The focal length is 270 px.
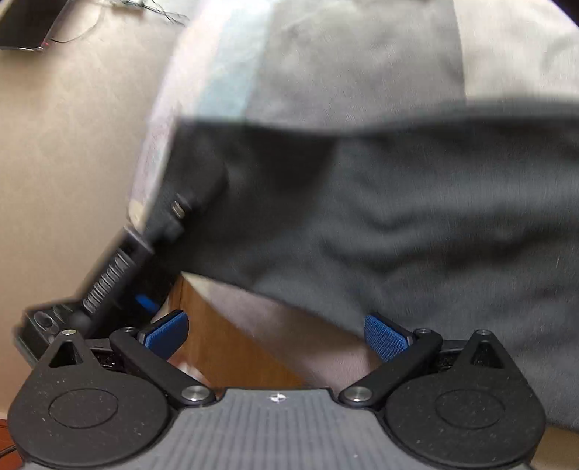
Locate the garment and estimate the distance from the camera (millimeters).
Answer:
(380, 203), 157 millimeters

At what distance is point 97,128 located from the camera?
41.78 inches

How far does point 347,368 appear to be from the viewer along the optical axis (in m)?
0.164

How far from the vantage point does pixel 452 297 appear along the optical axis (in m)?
0.120

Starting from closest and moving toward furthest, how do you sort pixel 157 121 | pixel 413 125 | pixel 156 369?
pixel 156 369
pixel 413 125
pixel 157 121

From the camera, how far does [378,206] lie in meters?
0.158

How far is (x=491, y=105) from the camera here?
0.104 metres

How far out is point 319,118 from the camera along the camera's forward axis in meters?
0.203

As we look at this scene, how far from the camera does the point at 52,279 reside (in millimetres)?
1019

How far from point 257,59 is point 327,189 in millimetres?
226

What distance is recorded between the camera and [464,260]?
0.117 metres

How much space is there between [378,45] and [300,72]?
0.284 feet

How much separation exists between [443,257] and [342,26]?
0.687 ft

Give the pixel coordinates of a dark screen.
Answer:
(21, 30)

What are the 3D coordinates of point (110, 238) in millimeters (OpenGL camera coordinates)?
(-946, -5, -1228)

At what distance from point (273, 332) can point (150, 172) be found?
1.858 ft

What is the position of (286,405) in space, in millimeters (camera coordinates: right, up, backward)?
(0, -37, -52)

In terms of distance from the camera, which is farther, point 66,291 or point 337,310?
point 66,291

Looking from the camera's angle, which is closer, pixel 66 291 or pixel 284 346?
pixel 284 346
